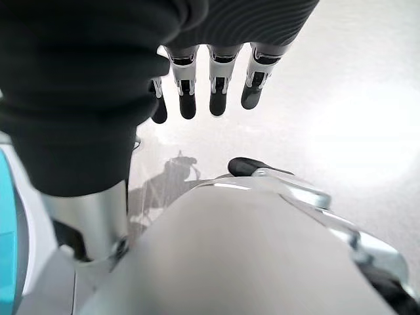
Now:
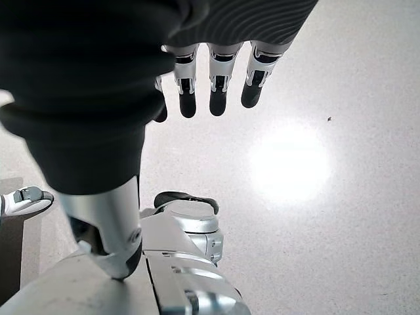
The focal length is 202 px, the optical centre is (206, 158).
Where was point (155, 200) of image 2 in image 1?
[229, 160]
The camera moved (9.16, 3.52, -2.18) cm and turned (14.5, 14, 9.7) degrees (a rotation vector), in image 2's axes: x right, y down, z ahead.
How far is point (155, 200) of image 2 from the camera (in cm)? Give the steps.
In image 1: (229, 160)
Lens distortion: small
With the camera's turn undone = (229, 160) rotated by (-14.5, -14, -9.7) degrees = (184, 213)
Parallax in x = 184 - 155 = 29 px
Pixels from centre = 184 - 206 = -22 px
Depth = (focal length * move right - pixels from centre * move ahead) / parallax = (202 * 9.16 - (-22) * (-2.18)) / 29 = (1850.32 - 47.96) / 29 = 1802.36 / 29 = 62.2 cm
